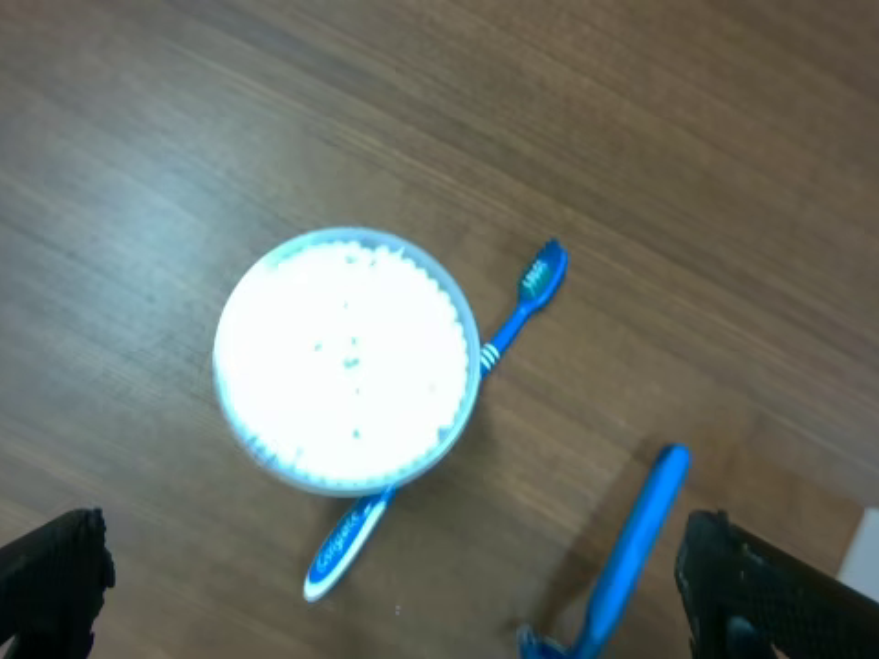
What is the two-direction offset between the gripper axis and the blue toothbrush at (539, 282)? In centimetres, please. right 6.4 / down 2.5
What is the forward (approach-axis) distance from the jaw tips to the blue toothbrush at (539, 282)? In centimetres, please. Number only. 17.7
